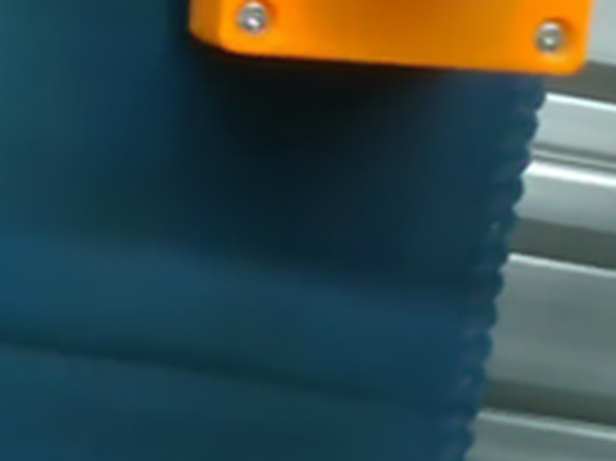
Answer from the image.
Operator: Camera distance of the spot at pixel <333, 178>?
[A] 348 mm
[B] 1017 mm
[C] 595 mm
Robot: A
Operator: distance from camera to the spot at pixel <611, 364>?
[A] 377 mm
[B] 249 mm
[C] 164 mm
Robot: A
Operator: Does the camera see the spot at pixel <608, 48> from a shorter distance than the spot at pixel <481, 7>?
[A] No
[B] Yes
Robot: A
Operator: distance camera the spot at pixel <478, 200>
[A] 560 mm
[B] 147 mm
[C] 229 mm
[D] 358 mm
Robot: D
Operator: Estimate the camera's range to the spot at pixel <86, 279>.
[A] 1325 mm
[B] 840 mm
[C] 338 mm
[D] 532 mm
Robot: C
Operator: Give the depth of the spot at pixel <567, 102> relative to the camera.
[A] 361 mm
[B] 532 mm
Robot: A
